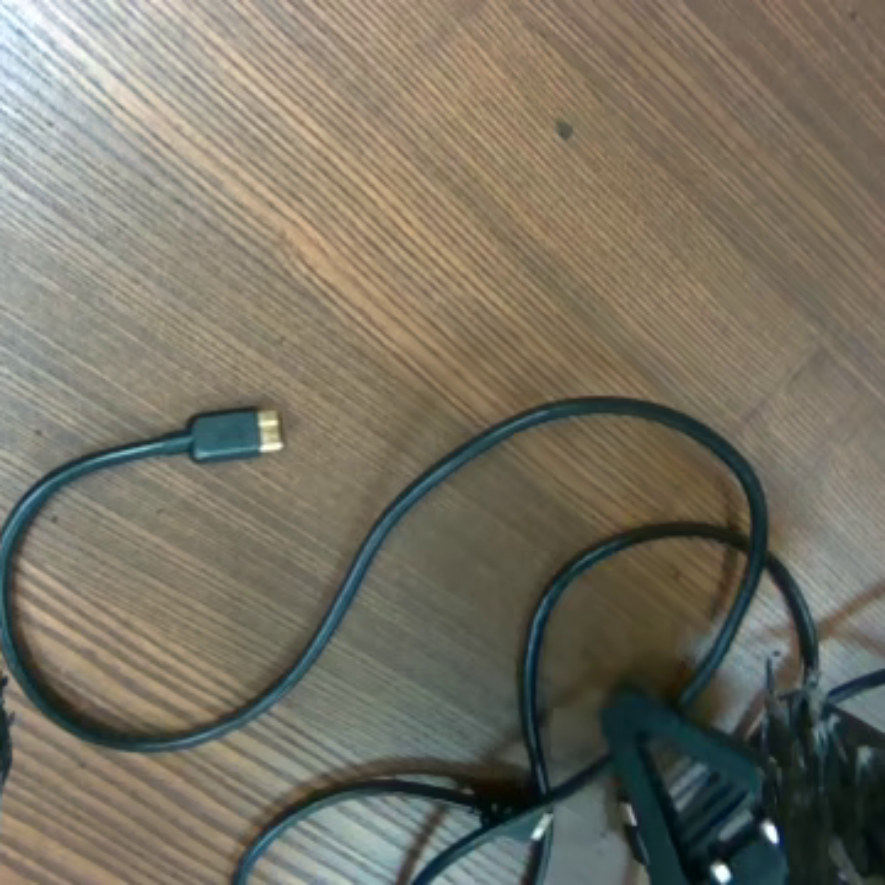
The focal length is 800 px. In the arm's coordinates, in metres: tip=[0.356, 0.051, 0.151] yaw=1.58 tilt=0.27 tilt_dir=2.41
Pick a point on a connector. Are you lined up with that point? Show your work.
Connector: at (229, 433)
Going straight down, the gripper lands at: (299, 418)
Error right in the picture ~ -0.021 m
Error up in the picture ~ -0.003 m
Picture right, in the arm's axes = (cos(yaw), sin(yaw)) = (cos(1.58), sin(1.58)) = (-0.009, 1.000)
Picture up, in the arm's axes = (-sin(yaw), cos(yaw)) = (-1.000, -0.009)
Move = error right * picture right + error up * picture up = -0.021 * (-0.009, 1.000) + (-0.003) * (-1.000, -0.009) = (0.003, -0.021) m
Goal = tip + move = (0.356, 0.051) + (0.003, -0.021) = (0.359, 0.030) m
Distance to move = sqrt(0.003**2 + (-0.021)**2) = 0.021 m
Lined up (within 0.02 m)? 0.021 >= 0.02, so no
